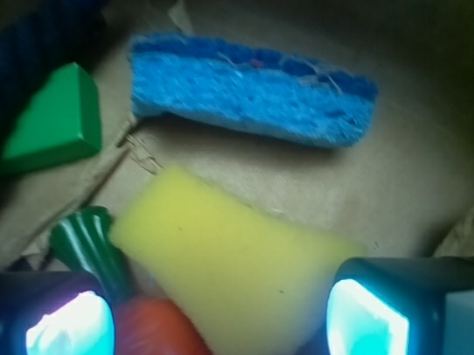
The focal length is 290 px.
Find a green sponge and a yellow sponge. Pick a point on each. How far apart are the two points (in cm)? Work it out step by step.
Green sponge: at (55, 125), depth ~ 9.1 cm
Yellow sponge: at (225, 268), depth ~ 6.8 cm
Offset in the image plane ~ 6.6 cm
Depth offset = 9.1 - 6.8 = 2.3 cm
Distance = sqrt(offset in the image plane**2 + depth offset**2) = sqrt(6.6**2 + 2.3**2) = 7.0 cm
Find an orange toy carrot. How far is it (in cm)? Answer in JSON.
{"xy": [160, 351], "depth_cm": 7.1}
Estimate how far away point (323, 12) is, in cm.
9.6
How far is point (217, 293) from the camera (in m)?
0.07
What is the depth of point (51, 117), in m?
0.09
